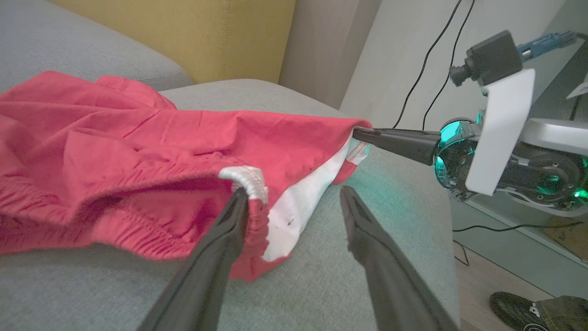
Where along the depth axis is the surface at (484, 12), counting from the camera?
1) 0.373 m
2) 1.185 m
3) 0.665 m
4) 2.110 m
3
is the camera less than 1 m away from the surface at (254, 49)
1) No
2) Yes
2
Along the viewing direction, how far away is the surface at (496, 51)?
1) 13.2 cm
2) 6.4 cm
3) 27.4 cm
1
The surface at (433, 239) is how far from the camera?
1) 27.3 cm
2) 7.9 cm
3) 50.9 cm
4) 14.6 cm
1
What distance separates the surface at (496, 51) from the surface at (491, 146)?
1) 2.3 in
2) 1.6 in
1
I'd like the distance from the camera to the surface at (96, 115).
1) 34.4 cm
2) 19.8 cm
2
